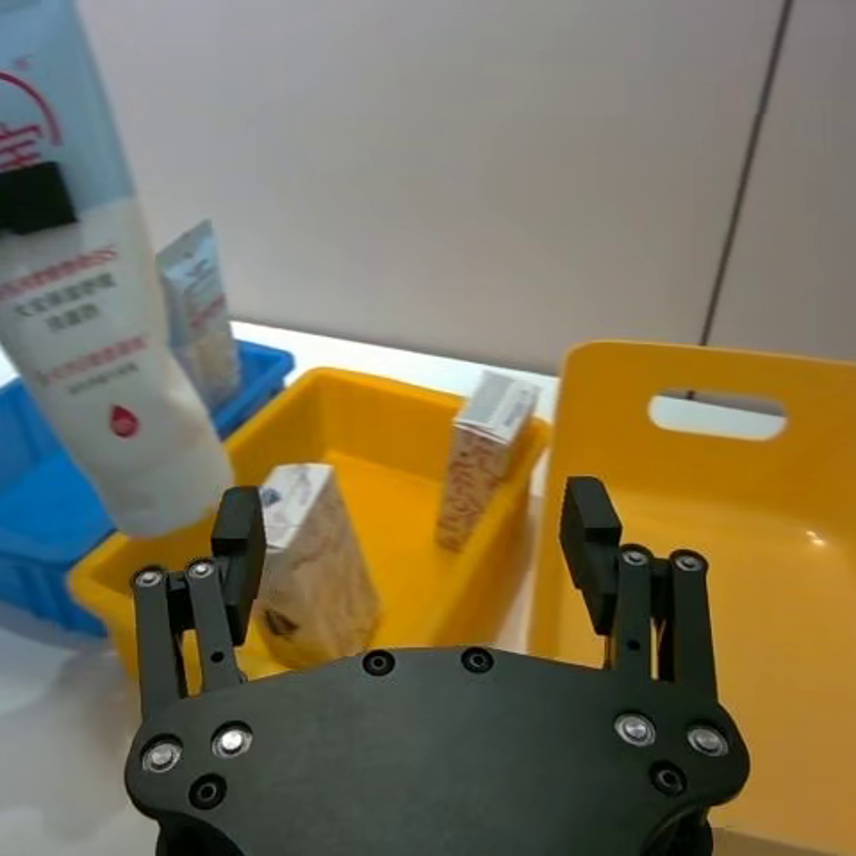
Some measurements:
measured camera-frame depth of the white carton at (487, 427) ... 38 cm.
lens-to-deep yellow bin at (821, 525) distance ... 45 cm.
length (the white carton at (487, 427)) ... 11 cm.
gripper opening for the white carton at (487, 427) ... 3 cm.
